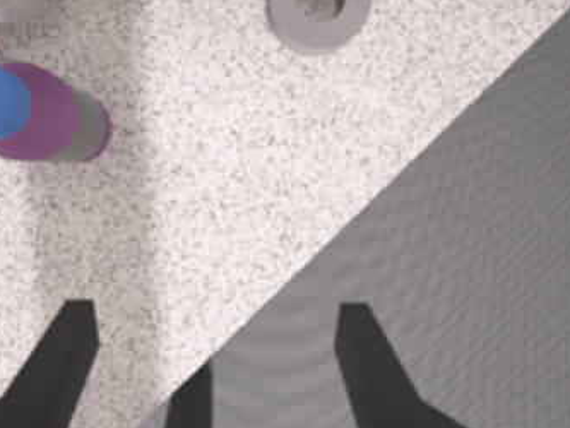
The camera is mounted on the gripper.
| the bottle located at (21, 112) depth from viewpoint | 143 millimeters. |
| the spot at (404, 274) distance from lens | 990 millimeters. |
| the spot at (31, 238) distance from viewpoint | 247 millimeters. |
| the spot at (71, 214) z-depth | 250 millimeters. |
| the spot at (81, 67) vs the spot at (31, 149) depth delta | 75 millimeters. |
